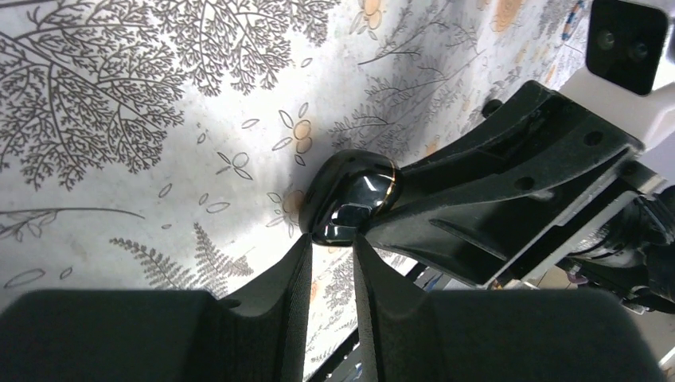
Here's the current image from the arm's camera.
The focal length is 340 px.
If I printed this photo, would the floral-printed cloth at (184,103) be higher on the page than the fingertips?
Yes.
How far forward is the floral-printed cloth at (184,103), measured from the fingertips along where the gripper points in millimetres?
9mm from the fingertips.
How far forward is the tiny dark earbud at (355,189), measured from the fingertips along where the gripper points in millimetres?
19mm from the fingertips.
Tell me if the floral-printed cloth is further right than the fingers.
No.
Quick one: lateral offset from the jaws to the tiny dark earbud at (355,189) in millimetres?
Probably 9mm to the right.
